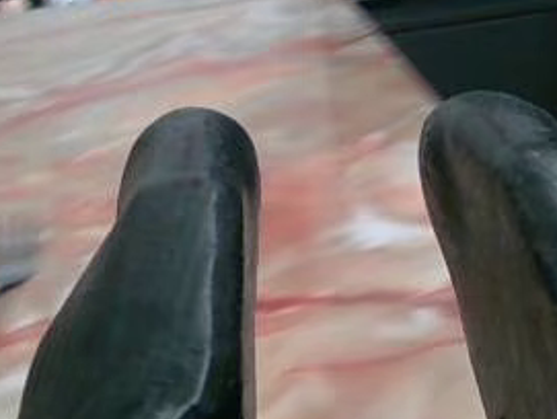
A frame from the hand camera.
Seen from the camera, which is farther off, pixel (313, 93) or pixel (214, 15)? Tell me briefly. Farther: pixel (214, 15)
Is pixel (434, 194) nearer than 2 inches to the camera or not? no
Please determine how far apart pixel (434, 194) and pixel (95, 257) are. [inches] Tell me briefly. About 2 inches apart.
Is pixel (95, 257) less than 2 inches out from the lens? no
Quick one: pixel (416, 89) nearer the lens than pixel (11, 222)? no
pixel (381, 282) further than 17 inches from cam no
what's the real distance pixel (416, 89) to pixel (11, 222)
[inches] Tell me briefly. Close to 10 inches.
